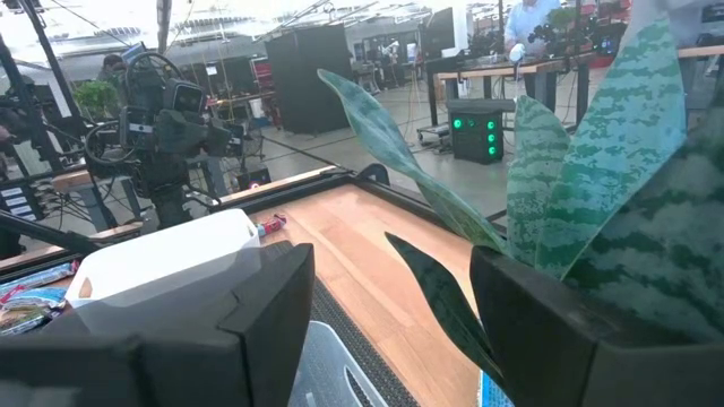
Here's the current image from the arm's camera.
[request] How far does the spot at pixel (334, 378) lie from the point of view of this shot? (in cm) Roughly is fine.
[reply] 26 centimetres.
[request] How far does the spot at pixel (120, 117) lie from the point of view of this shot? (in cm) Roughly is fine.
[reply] 50 centimetres.
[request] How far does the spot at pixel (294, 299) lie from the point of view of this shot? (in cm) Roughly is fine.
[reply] 8 centimetres.
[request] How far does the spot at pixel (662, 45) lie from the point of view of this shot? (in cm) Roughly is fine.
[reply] 12 centimetres.
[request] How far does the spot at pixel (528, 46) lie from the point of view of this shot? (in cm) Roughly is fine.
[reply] 313 centimetres.
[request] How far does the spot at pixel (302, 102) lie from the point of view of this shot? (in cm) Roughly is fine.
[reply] 493 centimetres.
